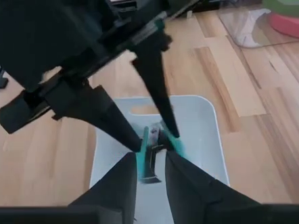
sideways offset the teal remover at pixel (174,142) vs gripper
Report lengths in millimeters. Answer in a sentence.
Laterally, the teal remover at pixel (174,142) lies away from the gripper tips by 27 mm right.
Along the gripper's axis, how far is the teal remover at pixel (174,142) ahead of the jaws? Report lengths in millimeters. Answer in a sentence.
Along where the gripper points, the separation between its tips and the teal remover at pixel (174,142) is 75 mm.
